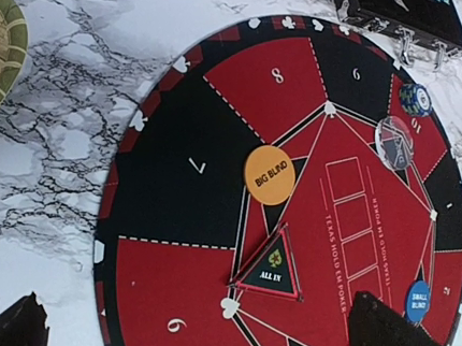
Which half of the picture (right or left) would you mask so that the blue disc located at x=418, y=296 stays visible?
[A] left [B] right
[A]
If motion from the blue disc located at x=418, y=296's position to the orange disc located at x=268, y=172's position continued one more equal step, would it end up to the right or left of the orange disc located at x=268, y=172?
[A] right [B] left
[B]
